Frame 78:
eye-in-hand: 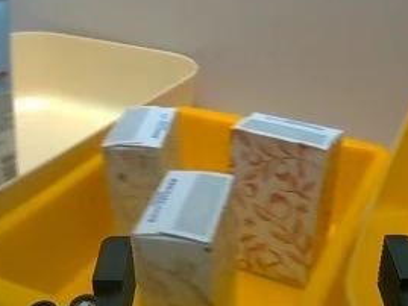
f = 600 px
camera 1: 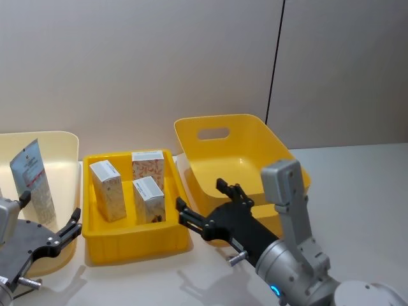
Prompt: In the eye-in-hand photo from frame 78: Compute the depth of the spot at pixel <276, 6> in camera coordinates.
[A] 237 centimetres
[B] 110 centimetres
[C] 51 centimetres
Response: C

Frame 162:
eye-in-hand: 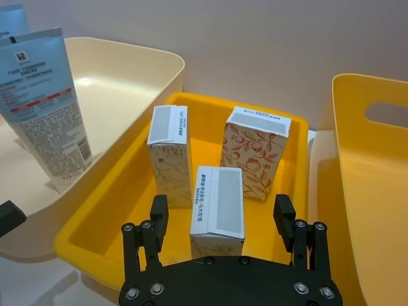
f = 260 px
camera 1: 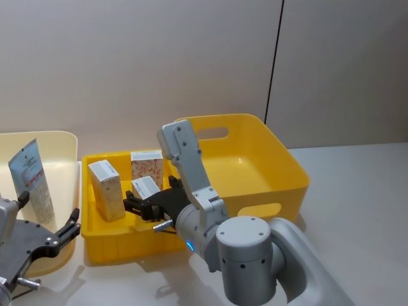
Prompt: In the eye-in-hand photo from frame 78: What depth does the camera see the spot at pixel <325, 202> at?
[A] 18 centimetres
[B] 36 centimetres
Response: B

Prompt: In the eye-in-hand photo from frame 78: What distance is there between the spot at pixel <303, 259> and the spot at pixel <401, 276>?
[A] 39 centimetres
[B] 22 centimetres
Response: B

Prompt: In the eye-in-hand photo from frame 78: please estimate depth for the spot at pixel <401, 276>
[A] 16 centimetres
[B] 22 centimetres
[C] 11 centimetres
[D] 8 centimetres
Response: A

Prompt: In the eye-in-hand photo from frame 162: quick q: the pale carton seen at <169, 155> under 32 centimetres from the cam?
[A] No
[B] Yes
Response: B

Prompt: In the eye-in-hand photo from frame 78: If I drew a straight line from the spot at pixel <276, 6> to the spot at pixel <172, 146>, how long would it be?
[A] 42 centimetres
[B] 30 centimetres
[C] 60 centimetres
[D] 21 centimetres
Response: D

